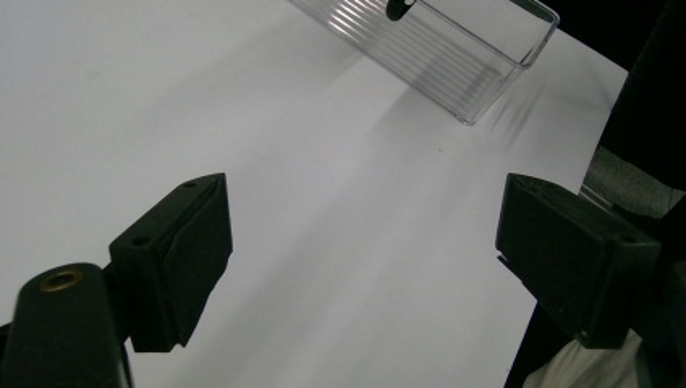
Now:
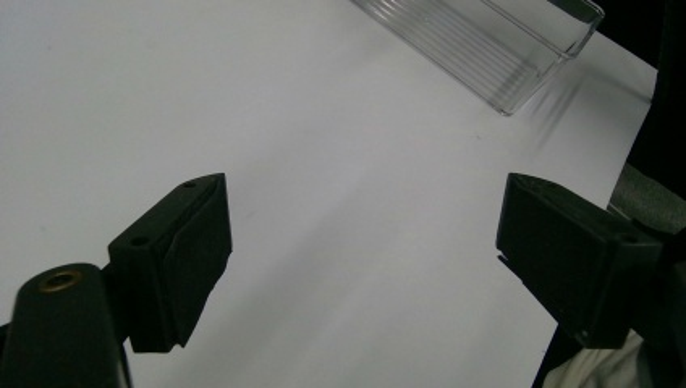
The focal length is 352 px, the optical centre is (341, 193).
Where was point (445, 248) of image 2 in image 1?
[409, 266]
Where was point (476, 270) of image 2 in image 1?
[440, 287]
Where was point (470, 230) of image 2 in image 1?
[433, 246]
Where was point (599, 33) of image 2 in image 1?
[561, 31]
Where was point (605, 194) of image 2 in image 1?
hidden
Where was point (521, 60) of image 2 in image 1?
[484, 66]
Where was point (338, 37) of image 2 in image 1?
[297, 55]
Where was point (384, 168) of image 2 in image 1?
[345, 189]
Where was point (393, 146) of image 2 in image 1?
[355, 164]
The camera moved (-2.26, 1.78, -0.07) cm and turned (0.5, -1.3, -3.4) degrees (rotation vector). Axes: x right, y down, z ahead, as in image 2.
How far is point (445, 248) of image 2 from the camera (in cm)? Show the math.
In image 1: (409, 266)
Lens distortion: small
With the camera's turn undone = (409, 266) rotated by (-0.5, 1.3, 3.4) degrees = (413, 274)
Shift in x = 413 − 445 = -32 px
Pixels from centre = 413 − 341 = 72 px
Depth = (focal length × move right − pixels from centre × move ahead) ÷ shift = (352 × (-2.26) − 72 × (-0.07)) ÷ (-32) = (-795.52 − (-5.04)) ÷ (-32) = -790.48 ÷ (-32) = 24.7 cm
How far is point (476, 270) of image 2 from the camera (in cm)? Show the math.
In image 1: (440, 287)
Lens distortion: small
With the camera's turn undone = (440, 287) rotated by (-0.5, 1.3, 3.4) degrees = (443, 297)
Shift in x = 443 − 476 = -33 px
Pixels from centre = 443 − 341 = 102 px
Depth = (focal length × move right − pixels from centre × move ahead) ÷ shift = (352 × (-2.26) − 102 × (-0.07)) ÷ (-33) = (-795.52 − (-7.14)) ÷ (-33) = -788.38 ÷ (-33) = 23.9 cm
